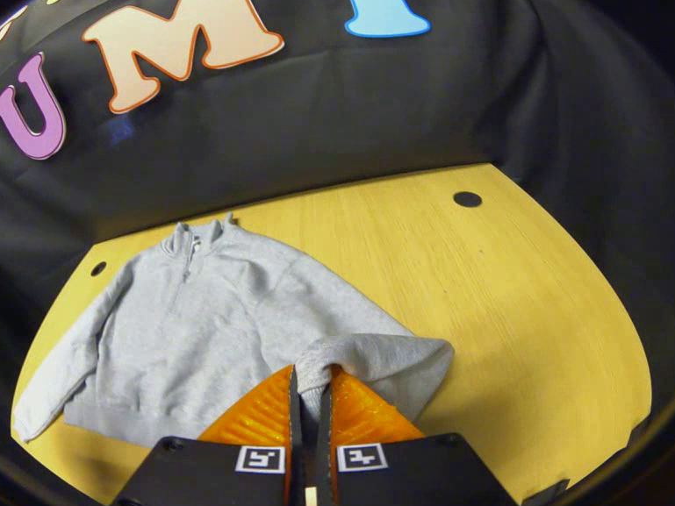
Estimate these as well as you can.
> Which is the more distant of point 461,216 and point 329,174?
point 329,174
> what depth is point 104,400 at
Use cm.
23.0
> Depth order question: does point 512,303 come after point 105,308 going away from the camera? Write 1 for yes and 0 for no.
0
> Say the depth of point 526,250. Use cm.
37.3
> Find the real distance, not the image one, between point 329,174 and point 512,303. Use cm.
44.9
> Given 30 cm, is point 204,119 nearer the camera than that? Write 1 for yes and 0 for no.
0
